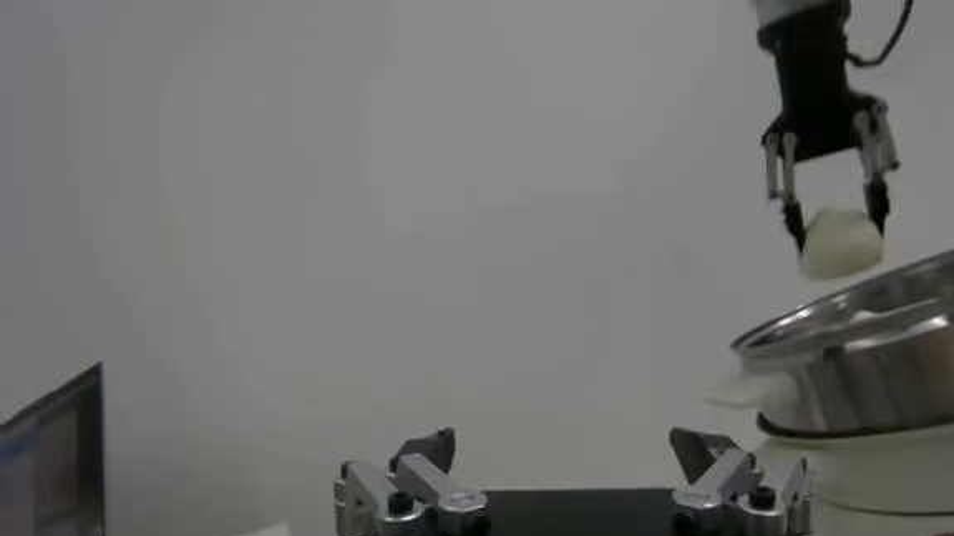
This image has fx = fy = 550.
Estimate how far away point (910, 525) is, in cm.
34.1
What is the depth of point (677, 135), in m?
0.700
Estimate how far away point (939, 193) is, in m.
0.689
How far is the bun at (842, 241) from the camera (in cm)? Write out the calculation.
Actual size ≈ 5.5 cm
Edges: (842, 208), (842, 276)
Size in pixels = 276 − 208 = 68 px
Distance from the camera = focal length × actual size / size in pixels = 550 × 5.5 / 68 = 44.5 cm
